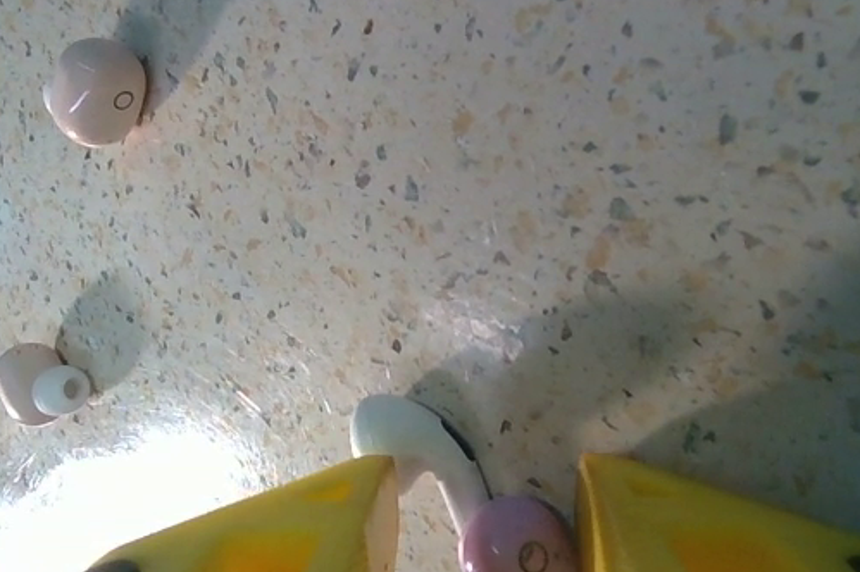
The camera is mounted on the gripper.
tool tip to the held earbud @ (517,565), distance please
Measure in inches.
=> 0.4in
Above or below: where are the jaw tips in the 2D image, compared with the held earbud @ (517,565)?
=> above
